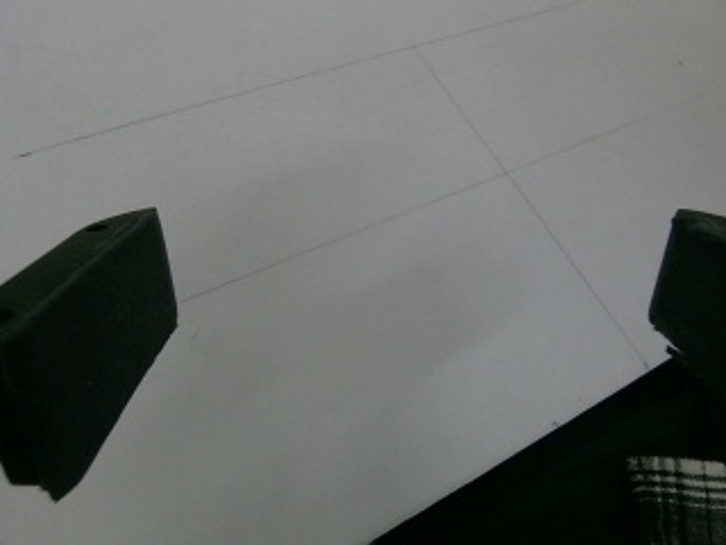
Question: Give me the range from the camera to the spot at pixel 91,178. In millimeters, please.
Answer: 215 mm from the camera.

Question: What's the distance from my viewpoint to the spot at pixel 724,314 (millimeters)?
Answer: It's roughly 77 mm from the lens.

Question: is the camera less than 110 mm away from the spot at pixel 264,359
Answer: No.

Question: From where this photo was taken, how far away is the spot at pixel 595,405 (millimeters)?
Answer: It's 190 mm away.

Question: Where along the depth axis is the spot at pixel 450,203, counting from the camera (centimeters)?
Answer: Somewhere near 22.6 cm.

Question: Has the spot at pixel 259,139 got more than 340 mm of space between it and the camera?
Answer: No.

